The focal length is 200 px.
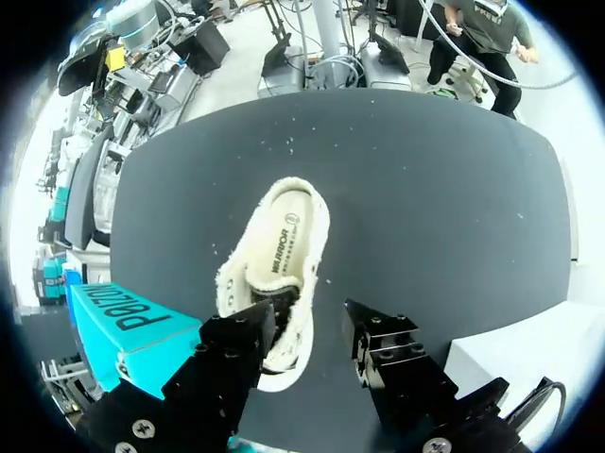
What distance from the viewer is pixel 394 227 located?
224 mm

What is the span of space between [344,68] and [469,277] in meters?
1.06

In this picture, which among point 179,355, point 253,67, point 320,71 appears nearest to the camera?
point 179,355

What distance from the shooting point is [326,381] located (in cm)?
22.0

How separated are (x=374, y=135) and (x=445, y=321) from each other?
10.54 inches

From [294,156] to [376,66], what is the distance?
0.91 m

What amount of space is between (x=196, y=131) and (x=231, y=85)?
148.4 centimetres

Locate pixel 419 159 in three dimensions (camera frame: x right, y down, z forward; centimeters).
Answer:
(14.7, -9.7, 22.4)

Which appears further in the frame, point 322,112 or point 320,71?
point 320,71

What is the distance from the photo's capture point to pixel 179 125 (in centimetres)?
32.5

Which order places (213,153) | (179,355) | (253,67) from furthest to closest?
(253,67) > (213,153) > (179,355)

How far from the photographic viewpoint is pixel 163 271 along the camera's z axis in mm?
294

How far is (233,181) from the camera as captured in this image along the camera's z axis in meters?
0.28

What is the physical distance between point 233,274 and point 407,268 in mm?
192

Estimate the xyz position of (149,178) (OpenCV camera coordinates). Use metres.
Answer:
(-0.357, -0.120, 0.332)

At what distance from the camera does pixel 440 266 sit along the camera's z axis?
0.679 feet

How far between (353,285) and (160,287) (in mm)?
344

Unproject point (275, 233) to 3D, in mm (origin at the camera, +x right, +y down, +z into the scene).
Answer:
(-35, 1, 212)

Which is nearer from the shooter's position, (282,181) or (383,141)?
(282,181)

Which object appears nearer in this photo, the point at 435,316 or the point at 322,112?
the point at 435,316

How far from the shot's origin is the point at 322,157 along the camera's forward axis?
0.25 m

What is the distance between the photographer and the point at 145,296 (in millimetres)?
303

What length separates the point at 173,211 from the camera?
300 millimetres
